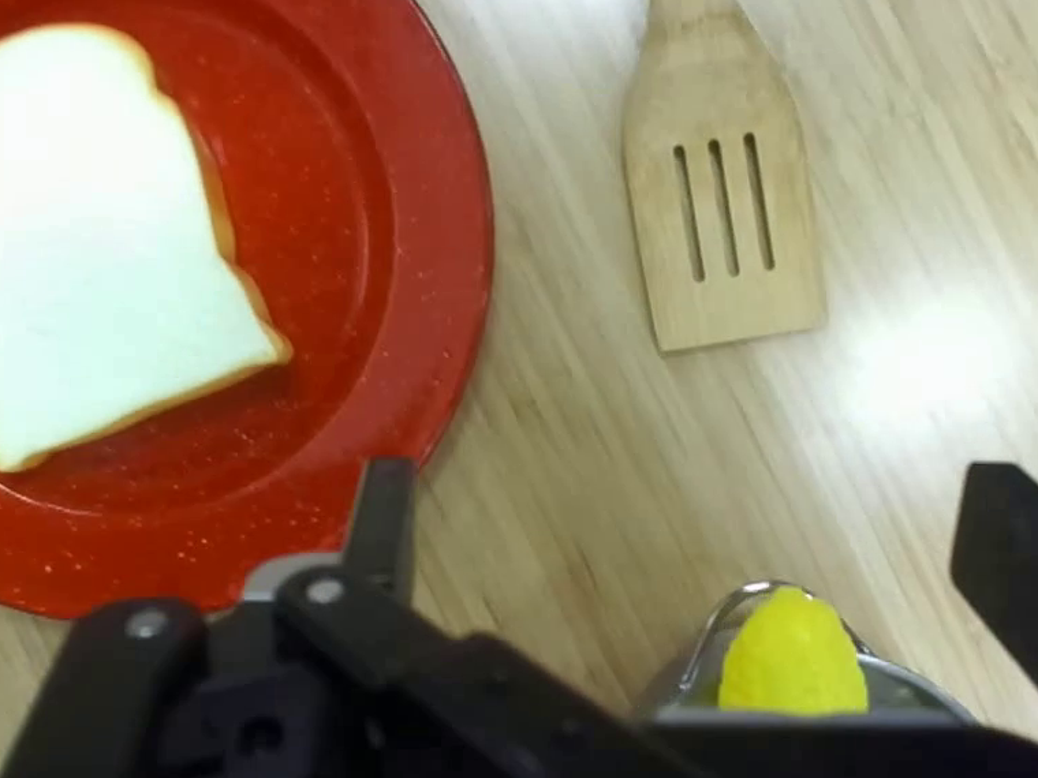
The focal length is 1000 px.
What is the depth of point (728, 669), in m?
0.268
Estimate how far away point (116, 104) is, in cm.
33.5
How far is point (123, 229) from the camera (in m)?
0.335
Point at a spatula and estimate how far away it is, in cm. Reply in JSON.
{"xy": [709, 123], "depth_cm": 33.7}
